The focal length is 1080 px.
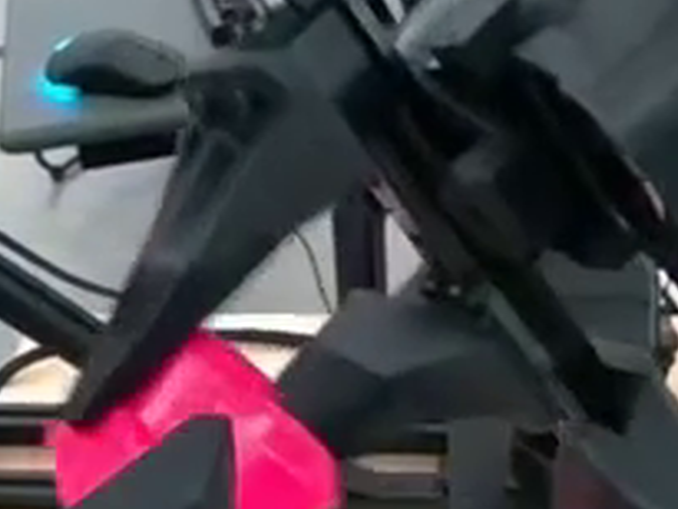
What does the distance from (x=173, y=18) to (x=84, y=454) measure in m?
0.83

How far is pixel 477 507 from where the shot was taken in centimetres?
58.3

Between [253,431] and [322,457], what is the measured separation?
0.01m

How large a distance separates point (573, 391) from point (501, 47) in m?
0.08

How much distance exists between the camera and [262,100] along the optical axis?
0.20 m

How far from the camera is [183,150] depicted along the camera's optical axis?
0.23 meters

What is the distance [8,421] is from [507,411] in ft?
1.65

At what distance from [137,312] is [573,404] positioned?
9.5cm

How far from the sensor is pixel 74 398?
20.5cm

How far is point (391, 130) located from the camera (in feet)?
0.70

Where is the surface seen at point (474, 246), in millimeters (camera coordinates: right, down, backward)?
(28, -2, -227)

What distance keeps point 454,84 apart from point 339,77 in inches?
0.92

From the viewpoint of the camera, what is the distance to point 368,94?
0.21 m

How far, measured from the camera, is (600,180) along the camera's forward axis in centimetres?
20.7

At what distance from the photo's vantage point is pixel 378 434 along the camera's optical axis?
219 mm

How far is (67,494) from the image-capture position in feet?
0.65

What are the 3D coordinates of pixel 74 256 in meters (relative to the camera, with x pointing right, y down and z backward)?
(-0.547, 0.004, -2.196)

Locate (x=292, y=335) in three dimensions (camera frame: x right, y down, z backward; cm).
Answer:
(-3.2, 5.4, -71.6)
